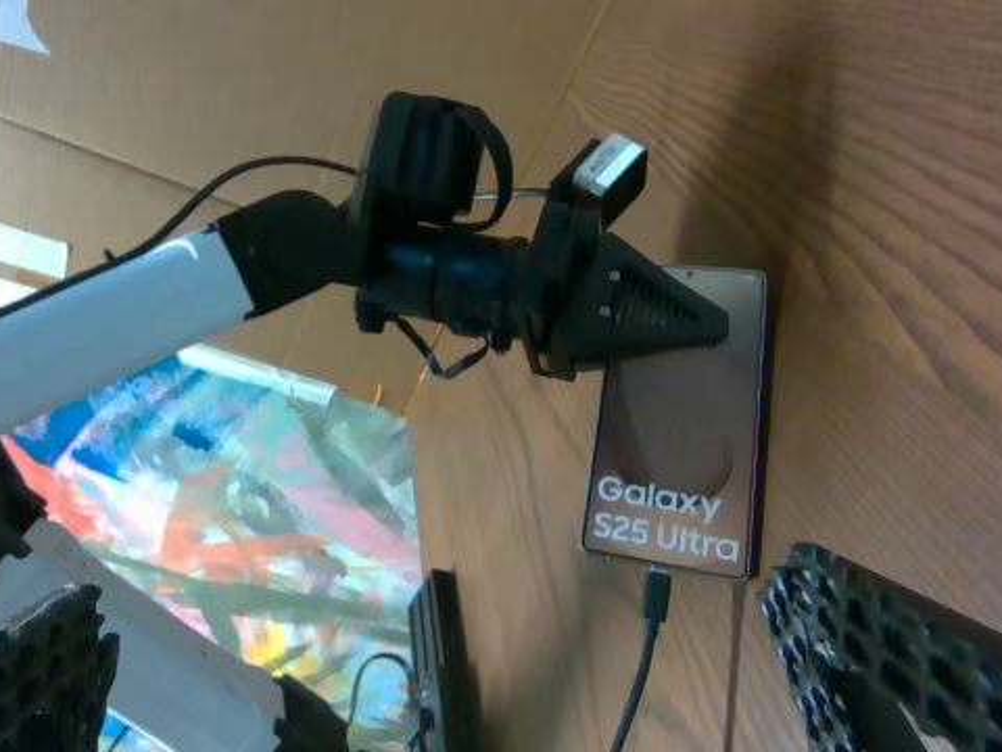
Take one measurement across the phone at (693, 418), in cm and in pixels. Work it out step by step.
Actual span ≈ 7.8 cm
Edges: (599, 409), (763, 426)
Span in pixels = √((763 − 599)² + (426 − 409)²) = 165 px
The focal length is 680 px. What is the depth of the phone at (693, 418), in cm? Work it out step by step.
Depth = focal length × actual span ÷ span in pixels = 680 × 7.8 ÷ 165 = 32.1 cm
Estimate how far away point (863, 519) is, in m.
0.269
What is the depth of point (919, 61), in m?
0.313
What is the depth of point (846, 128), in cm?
34.2
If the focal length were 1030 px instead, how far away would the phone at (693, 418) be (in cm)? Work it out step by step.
Depth = focal length × actual span ÷ span in pixels = 1030 × 7.8 ÷ 165 = 48.7 cm
